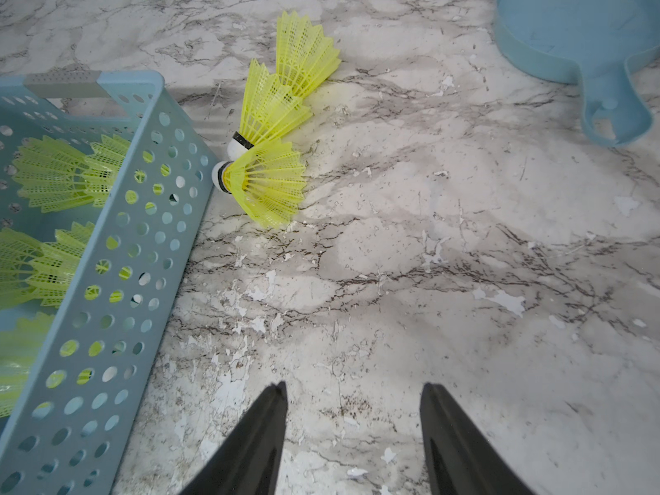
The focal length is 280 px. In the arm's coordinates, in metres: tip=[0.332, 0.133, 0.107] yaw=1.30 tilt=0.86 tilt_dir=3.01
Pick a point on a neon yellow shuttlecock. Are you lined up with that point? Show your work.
Neon yellow shuttlecock: at (309, 60)
Spot straight below the gripper: (370, 386)
Offset right in the image ≈ -0.044 m
Offset up in the image ≈ 0.244 m
Image right, in the arm's axes = (cos(yaw), sin(yaw)) = (cos(1.30), sin(1.30)) = (0.267, 0.964)
Image up, in the arm's axes = (-sin(yaw), cos(yaw)) = (-0.964, 0.267)
Move = offset right × image right + offset up × image up = -0.044 × (0.267, 0.964) + 0.244 × (-0.964, 0.267) = (-0.247, 0.023) m
Goal = tip + move = (0.332, 0.133) + (-0.247, 0.023) = (0.085, 0.156) m
Length of the move = √((-0.247)² + 0.023²) = 0.248 m
Lined up (within 0.02 m)? 0.248 ≥ 0.02, so no
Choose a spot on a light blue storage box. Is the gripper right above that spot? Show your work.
Light blue storage box: at (59, 452)
Spot straight below the gripper: (370, 386)
Offset right in the image ≈ -0.169 m
Offset up in the image ≈ -0.031 m
Image right, in the arm's axes = (cos(yaw), sin(yaw)) = (cos(1.30), sin(1.30)) = (0.267, 0.964)
Image up, in the arm's axes = (-sin(yaw), cos(yaw)) = (-0.964, 0.267)
Move = offset right × image right + offset up × image up = -0.169 × (0.267, 0.964) + (-0.031) × (-0.964, 0.267) = (-0.015, -0.171) m
Goal = tip + move = (0.332, 0.133) + (-0.015, -0.171) = (0.317, -0.038) m
Length of the move = √((-0.015)² + (-0.171)²) = 0.172 m
Lined up (within 0.02 m)? 0.172 ≥ 0.02, so no
